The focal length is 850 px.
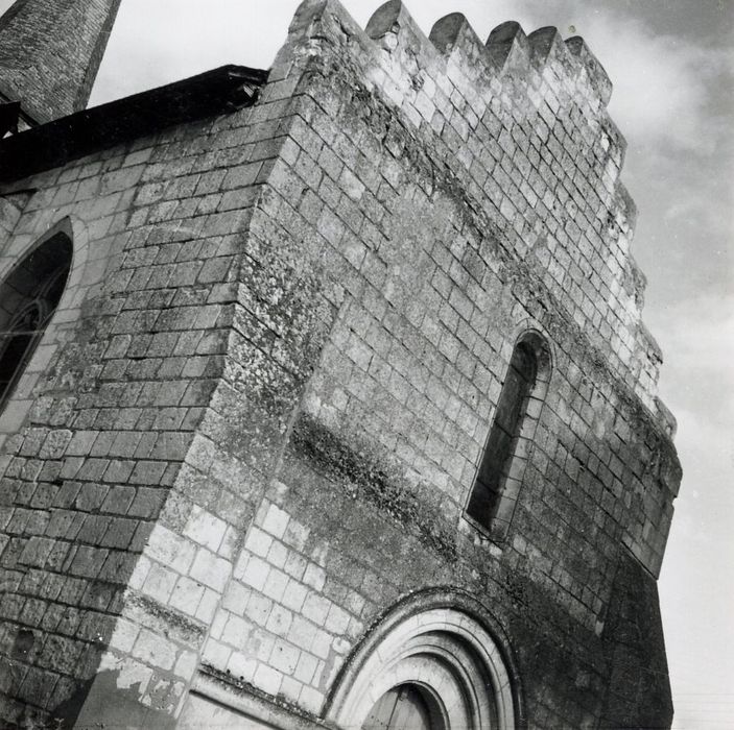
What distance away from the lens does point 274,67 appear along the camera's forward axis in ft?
20.0

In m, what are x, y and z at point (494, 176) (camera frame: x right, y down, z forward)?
(1.09, -1.61, 7.29)

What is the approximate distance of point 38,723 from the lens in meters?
4.19

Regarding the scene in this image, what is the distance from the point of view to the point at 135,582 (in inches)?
173

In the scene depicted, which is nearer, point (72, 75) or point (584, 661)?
point (584, 661)

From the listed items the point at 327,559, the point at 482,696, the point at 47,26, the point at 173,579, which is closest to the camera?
the point at 173,579

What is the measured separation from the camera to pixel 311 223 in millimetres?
5691

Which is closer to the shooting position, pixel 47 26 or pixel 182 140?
pixel 182 140

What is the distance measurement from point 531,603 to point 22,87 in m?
11.2

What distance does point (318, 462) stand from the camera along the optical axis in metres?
5.58

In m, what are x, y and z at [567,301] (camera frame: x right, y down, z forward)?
(1.88, -0.59, 7.98)

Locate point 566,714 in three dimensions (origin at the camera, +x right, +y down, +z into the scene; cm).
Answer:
(168, 294, 715)

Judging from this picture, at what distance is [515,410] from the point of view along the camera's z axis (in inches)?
296

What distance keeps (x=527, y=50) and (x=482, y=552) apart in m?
4.55

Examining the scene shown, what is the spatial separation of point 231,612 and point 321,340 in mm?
1778

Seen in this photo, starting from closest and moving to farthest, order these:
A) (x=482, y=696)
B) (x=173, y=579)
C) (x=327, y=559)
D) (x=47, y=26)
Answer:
1. (x=173, y=579)
2. (x=327, y=559)
3. (x=482, y=696)
4. (x=47, y=26)

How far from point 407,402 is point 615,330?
328cm

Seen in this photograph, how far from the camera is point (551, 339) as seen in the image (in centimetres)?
764

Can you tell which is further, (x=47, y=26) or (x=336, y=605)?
(x=47, y=26)

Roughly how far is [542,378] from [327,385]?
2.66 m

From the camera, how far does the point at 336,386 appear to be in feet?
18.8

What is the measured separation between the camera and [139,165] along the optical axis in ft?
21.7

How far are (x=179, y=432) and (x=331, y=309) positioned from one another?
1434mm
